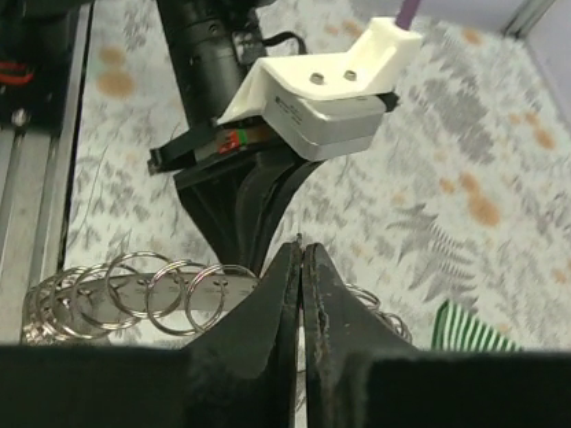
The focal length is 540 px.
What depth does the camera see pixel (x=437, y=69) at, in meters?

0.781 meters

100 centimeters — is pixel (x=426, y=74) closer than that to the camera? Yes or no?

yes

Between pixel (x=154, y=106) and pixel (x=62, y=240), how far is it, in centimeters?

17.8 centimeters

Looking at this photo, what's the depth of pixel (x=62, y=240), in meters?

0.461 meters

